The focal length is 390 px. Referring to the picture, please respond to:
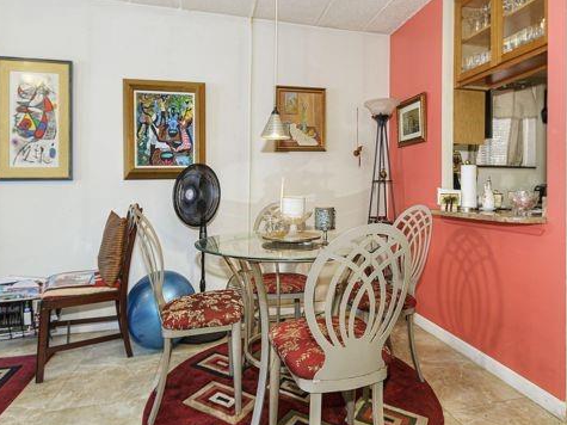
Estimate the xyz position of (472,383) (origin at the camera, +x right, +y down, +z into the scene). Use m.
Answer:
(1.11, 1.01, 2.24)

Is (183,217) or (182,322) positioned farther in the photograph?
(183,217)

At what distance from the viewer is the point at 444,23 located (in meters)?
2.83

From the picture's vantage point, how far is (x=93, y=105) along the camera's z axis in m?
3.19

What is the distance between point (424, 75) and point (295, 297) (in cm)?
206

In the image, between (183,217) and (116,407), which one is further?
(183,217)

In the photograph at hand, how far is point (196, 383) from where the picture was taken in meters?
2.35

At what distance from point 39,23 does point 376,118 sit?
9.00 ft

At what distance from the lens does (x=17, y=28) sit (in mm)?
3067

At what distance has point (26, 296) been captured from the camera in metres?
2.82

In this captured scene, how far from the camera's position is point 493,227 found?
236 centimetres

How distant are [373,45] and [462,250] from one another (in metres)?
2.12

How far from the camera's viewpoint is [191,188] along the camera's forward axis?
3.00 metres

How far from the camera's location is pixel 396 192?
11.7 feet

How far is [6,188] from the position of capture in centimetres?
310

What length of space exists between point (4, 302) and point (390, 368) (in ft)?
8.61

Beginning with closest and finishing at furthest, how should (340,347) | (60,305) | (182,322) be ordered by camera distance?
(340,347)
(182,322)
(60,305)

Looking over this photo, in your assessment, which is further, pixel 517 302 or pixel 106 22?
pixel 106 22

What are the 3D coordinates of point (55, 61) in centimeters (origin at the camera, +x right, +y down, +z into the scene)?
(-173, -115, 310)

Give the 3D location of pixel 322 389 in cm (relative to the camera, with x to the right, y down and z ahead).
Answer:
(14, 63, 139)

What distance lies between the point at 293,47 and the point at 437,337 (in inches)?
108

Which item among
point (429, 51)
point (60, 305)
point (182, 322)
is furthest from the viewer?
point (429, 51)

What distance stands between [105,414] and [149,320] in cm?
75
